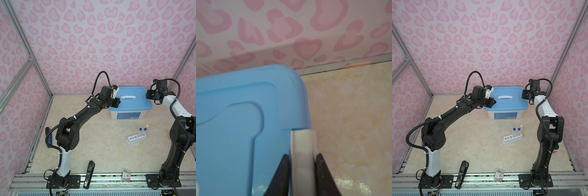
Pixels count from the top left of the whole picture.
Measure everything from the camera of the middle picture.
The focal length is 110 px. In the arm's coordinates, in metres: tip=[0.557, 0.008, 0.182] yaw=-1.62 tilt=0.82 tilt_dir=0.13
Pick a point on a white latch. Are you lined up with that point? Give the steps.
White latch: pixel (302, 144)
Spot straight below the gripper: (300, 160)
Offset right in the image ≈ 0.002 m
Offset up in the image ≈ 0.013 m
Image right, in the arm's axes = (cos(yaw), sin(yaw)) = (cos(-1.62), sin(-1.62)) = (-0.049, -0.999)
Image up, in the arm's axes = (-sin(yaw), cos(yaw)) = (0.999, -0.049)
Move = offset right * image right + offset up * image up = 0.002 * (-0.049, -0.999) + 0.013 * (0.999, -0.049) = (0.013, -0.003) m
Goal = tip + move = (0.557, 0.008) + (0.013, -0.003) = (0.570, 0.005) m
Length of the move = sqrt(0.013^2 + (-0.003)^2) = 0.013 m
Lined up (within 0.02 m)? 0.013 < 0.02, so yes
